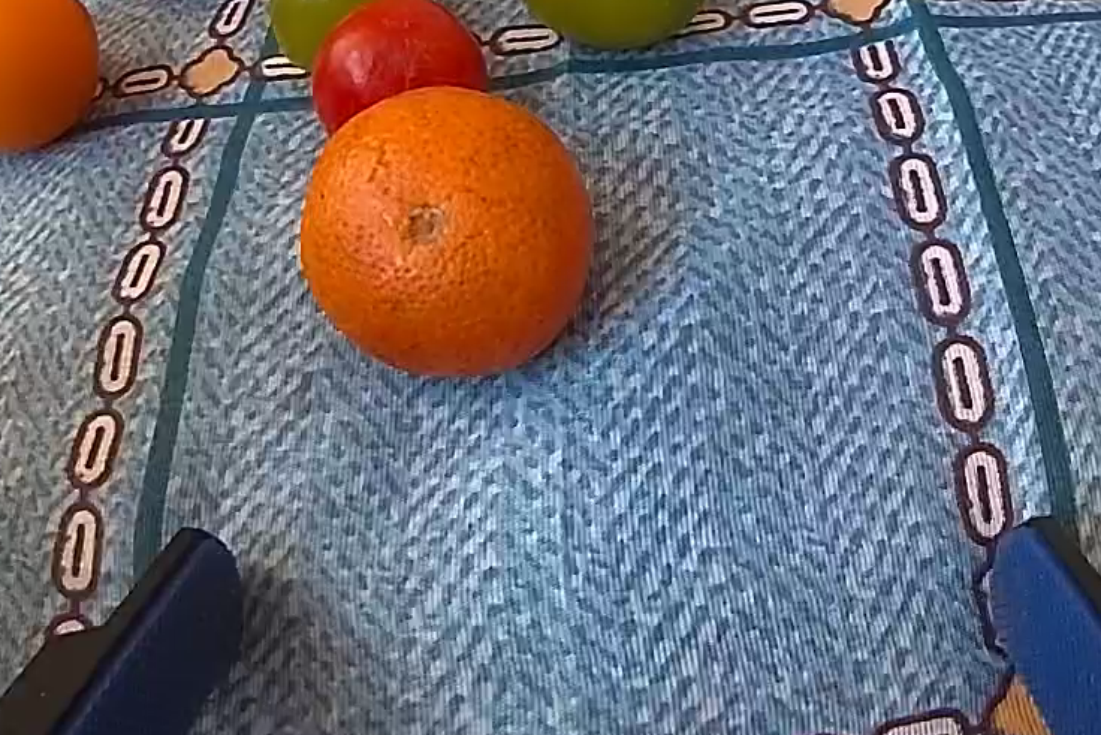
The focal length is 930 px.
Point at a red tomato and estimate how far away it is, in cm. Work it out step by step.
Pixel: (395, 44)
Endpoints: (310, 76), (470, 31)
Apparent size = √((470 − 310)² + (76 − 31)²) = 166 px
Real size ≈ 2.6 cm
Depth = focal length × real size / apparent size = 930 × 2.6 / 166 = 14.6 cm
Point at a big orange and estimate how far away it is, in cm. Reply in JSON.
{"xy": [445, 226], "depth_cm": 10.8}
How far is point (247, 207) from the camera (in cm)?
14.7
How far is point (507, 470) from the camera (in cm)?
11.9
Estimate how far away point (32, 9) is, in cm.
14.2
